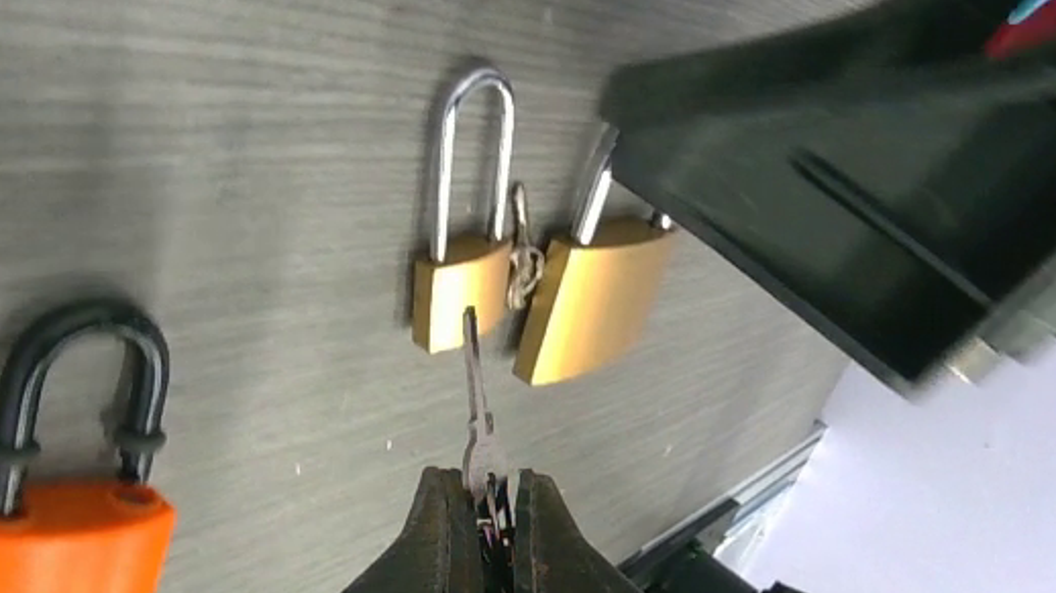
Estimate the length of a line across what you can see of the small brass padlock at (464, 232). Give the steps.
Physical size ≈ 7.5 cm
Edges: (455, 347), (477, 69)
Apparent size = √((477 - 455)² + (347 - 69)²) = 279 px
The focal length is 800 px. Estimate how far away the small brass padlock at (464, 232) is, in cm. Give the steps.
Distance from the camera = focal length × physical size / apparent size = 800 × 7.5 / 279 = 21.5 cm
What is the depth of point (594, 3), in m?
0.208
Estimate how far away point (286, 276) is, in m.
0.181
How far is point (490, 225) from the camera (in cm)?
22.0
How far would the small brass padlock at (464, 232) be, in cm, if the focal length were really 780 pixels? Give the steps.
Distance from the camera = focal length × physical size / apparent size = 780 × 7.5 / 279 = 21.0 cm
